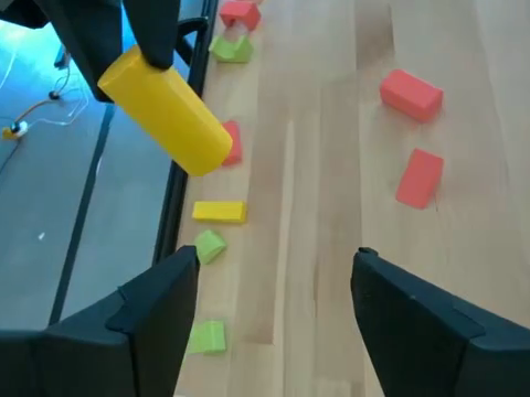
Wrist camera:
**Question:** If the robot picked up the green block at (x=210, y=244) and carried it to the yellow block at (x=151, y=92), would that object end up farther from the camera or closer to it than where it started?
**Answer:** Closer.

**Question:** Is the yellow block at (x=151, y=92) located left or right of the gripper in the camera view?
**Answer:** Left.

**Question:** In this image, which way should the gripper move vertically to get closer to the yellow block at (x=151, y=92)? Answer up or down.
**Answer:** Up.

